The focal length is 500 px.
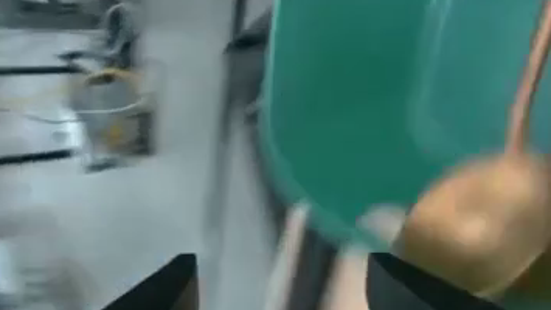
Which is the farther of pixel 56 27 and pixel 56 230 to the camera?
pixel 56 230

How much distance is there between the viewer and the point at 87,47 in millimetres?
2824

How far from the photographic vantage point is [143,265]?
2799 millimetres

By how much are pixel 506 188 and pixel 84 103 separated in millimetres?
2901

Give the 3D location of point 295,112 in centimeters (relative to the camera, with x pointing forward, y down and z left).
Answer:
(21.9, -1.8, -0.8)

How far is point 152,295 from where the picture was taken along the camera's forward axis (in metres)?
0.081

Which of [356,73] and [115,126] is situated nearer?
[356,73]

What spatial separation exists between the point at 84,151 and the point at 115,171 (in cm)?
23.1

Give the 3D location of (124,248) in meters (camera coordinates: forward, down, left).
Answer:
(2.978, 0.573, 0.921)

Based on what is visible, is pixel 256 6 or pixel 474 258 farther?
pixel 256 6

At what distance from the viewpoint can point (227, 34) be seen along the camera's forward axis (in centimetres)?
188.2

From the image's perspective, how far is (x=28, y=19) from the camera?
98.63 inches

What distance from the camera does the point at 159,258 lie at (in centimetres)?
260.9

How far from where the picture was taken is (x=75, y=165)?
3.492 m

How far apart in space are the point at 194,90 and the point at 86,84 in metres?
0.942

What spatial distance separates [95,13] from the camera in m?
2.676

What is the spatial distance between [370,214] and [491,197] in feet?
0.199

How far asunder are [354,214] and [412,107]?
0.072 meters

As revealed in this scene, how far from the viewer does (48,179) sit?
4033 millimetres

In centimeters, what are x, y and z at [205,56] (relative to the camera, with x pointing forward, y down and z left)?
(201.3, -38.9, 28.1)

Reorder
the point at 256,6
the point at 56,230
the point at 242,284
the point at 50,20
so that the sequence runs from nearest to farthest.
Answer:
1. the point at 256,6
2. the point at 242,284
3. the point at 50,20
4. the point at 56,230

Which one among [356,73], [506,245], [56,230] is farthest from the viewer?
[56,230]

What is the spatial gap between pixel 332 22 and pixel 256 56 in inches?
22.02
